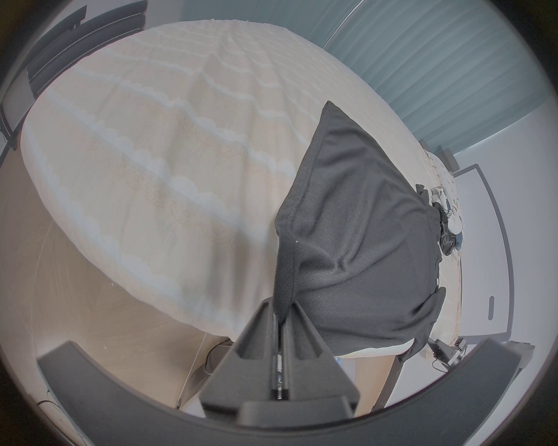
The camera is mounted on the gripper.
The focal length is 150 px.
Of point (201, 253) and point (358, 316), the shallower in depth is point (201, 253).
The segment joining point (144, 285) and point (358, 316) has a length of 21.7 cm.
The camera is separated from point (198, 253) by 10.7 cm.
